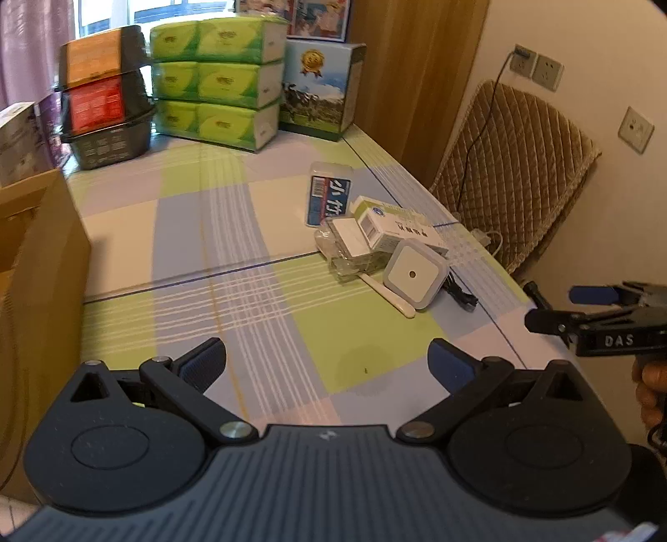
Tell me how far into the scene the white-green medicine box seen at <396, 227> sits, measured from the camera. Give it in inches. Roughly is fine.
14 inches
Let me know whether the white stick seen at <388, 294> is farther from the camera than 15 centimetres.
yes
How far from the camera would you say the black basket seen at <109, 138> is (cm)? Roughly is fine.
43 centimetres
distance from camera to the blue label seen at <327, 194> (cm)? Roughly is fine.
38 centimetres
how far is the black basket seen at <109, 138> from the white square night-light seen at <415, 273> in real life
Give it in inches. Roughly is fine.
22 inches
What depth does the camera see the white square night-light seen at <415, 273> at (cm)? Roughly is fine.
33 centimetres
